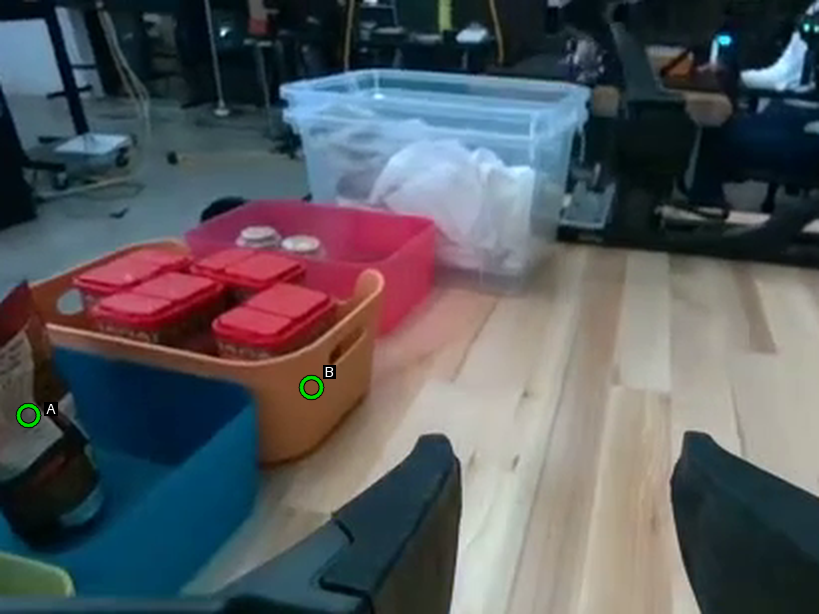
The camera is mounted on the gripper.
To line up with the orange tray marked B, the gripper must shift left.
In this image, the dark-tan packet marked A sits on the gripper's left.
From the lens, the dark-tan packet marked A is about 30.3cm away.
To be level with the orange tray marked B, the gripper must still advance 25.3cm.
